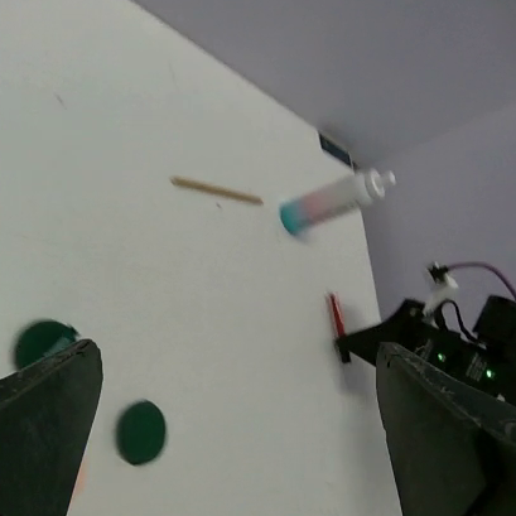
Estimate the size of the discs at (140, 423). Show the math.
Real span ~ 5.2 cm
Opposite edges: (140, 401), (140, 464)
Span in pixels = 464 - 401 = 63 px
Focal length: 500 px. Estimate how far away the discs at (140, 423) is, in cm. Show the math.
Distance = focal length * real span / span in pixels = 500 * 5.2 / 63 = 41.3 cm
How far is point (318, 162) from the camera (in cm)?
81.4
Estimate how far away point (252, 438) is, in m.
0.53
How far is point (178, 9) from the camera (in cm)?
56.4
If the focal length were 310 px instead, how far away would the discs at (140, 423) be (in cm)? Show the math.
Distance = focal length * real span / span in pixels = 310 * 5.2 / 63 = 25.6 cm
